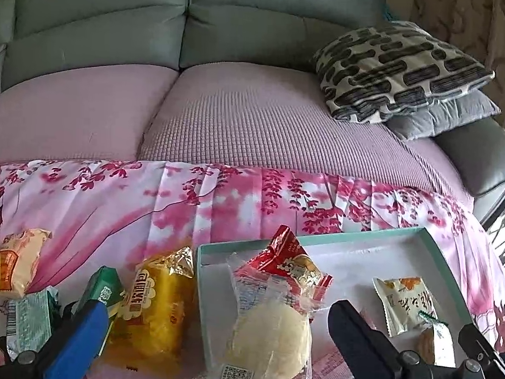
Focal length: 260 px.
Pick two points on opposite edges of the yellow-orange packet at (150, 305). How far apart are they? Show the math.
Real size ≈ 4.5 cm
Edge pixels: (124, 300), (186, 313)
Apparent size = √((186 - 124)² + (313 - 300)²) = 63 px
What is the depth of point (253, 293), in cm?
17.3
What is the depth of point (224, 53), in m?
0.699
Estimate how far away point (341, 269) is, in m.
0.244
